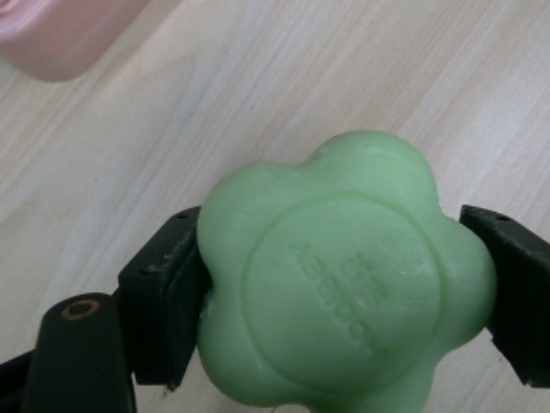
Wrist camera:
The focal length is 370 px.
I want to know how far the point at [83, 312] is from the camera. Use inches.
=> 3 inches
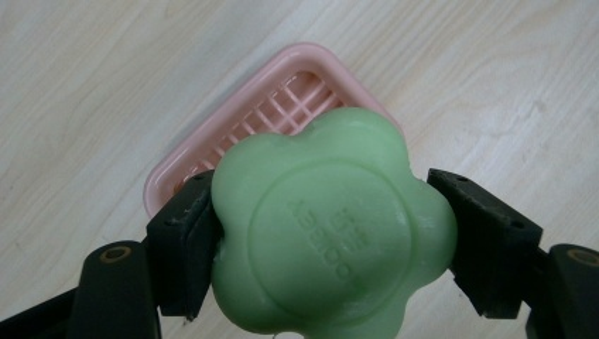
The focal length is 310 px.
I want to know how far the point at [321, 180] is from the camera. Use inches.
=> 3 inches
